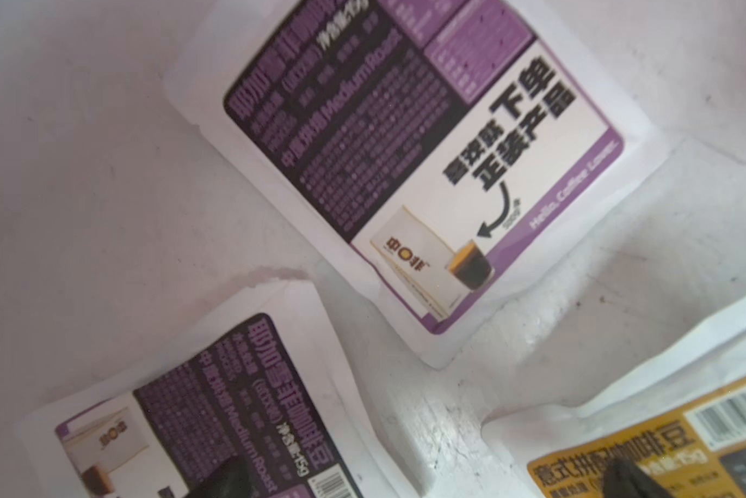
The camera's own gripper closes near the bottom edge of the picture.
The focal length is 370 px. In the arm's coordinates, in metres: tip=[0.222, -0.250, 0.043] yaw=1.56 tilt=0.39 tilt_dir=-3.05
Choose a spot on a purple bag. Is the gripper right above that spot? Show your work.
Purple bag: at (215, 448)
Going straight down, the gripper lands at: (427, 415)
Error right in the image ≈ -0.072 m
Error up in the image ≈ -0.008 m
Image right, in the arm's axes = (cos(yaw), sin(yaw)) = (cos(1.56), sin(1.56)) = (0.011, 1.000)
Image up, in the arm's axes = (-sin(yaw), cos(yaw)) = (-1.000, 0.011)
Move = error right · image right + error up · image up = -0.072 · (0.011, 1.000) + (-0.008) · (-1.000, 0.011) = (0.007, -0.072) m
Target = tip + move = (0.222, -0.250) + (0.007, -0.072) = (0.229, -0.322) m
Length of the move = √(0.007² + (-0.072)²) = 0.072 m
Lined up (within 0.02 m)? 0.072 ≥ 0.02, so no
